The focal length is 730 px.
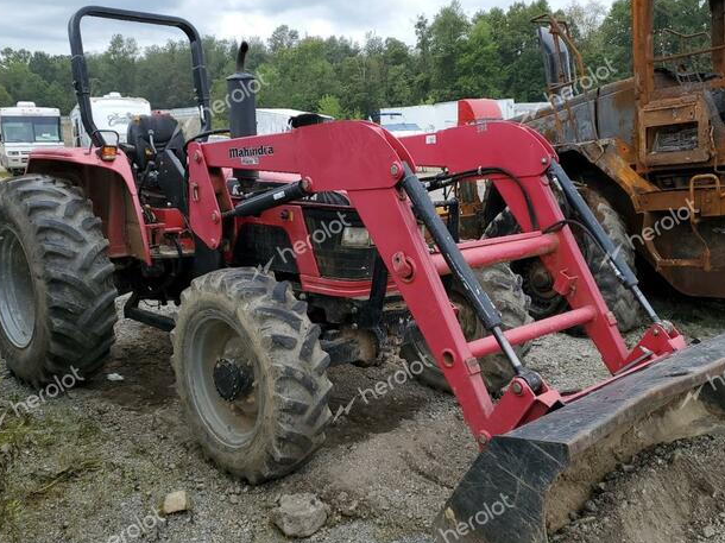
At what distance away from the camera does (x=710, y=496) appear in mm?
2904

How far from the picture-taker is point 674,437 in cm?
311

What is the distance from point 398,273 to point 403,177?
39 cm

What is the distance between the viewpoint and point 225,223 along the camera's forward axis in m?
4.11

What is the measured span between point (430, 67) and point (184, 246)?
49.0 meters

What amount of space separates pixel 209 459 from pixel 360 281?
3.81 feet

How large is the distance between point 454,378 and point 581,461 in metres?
0.59

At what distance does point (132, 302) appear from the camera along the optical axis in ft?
16.4

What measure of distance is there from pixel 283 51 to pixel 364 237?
2601 inches

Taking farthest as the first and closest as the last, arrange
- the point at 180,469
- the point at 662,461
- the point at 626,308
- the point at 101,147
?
the point at 626,308 > the point at 101,147 > the point at 180,469 > the point at 662,461

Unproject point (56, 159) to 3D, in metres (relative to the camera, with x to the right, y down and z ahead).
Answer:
(-1.93, -0.70, 4.71)

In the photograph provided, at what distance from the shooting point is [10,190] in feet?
14.8

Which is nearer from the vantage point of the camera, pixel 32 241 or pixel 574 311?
pixel 574 311

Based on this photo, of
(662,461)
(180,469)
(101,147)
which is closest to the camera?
(662,461)

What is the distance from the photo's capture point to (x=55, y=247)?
163 inches

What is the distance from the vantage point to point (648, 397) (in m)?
2.47

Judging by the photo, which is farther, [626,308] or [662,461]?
[626,308]

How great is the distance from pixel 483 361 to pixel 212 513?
5.69 ft

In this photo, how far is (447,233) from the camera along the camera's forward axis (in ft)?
9.51

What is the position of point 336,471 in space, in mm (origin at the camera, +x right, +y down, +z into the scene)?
(-120, 946, 3437)

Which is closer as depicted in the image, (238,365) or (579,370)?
(238,365)

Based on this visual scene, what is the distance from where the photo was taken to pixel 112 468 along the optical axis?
3.64 metres

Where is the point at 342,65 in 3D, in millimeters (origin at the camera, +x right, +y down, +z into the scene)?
(-1541, -16438, 59172)
